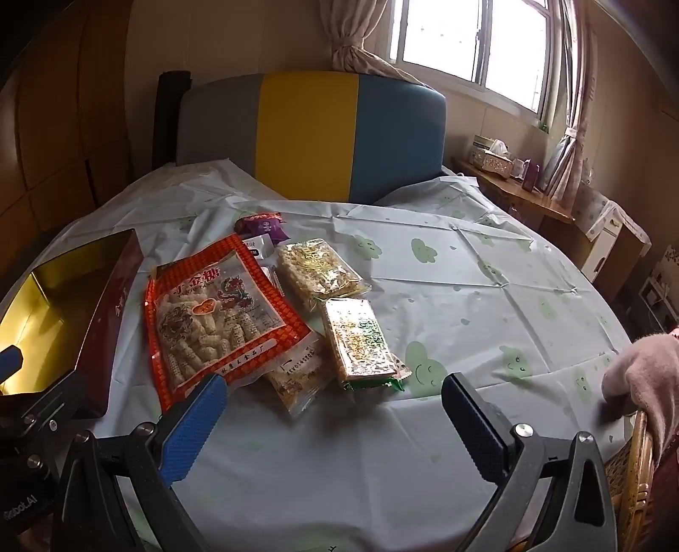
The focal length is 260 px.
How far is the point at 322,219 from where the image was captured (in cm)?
43.9

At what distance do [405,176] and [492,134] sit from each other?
0.751 meters

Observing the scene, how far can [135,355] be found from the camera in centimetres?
20.7

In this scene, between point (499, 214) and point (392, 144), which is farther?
point (392, 144)

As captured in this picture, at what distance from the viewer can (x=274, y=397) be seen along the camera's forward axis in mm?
199

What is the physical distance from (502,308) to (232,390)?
0.349m

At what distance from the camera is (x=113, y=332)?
20.8 cm

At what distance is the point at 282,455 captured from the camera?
16.3 centimetres

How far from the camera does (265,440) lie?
0.170 meters

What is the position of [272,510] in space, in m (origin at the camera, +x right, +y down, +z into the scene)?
(-0.042, 0.146, 0.130)

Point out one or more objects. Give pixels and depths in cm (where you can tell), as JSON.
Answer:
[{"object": "clear pack", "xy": [297, 378]}, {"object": "red snack bag", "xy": [217, 314], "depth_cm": 22.4}, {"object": "round table", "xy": [488, 297], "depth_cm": 33.1}, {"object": "green-edged cracker pack", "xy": [361, 340], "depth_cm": 21.3}, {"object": "pink sleeve", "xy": [649, 370]}, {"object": "purple packet", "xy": [263, 224], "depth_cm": 35.2}]

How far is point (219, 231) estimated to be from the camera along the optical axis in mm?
374

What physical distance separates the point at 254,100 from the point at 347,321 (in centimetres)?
99.3

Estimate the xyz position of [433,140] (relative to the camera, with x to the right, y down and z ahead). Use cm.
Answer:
(39.8, -62.1, 85.3)

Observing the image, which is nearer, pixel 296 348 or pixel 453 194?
pixel 296 348

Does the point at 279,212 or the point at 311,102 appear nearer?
the point at 279,212

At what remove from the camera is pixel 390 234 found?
0.426 metres

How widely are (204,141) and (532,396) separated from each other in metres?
1.210
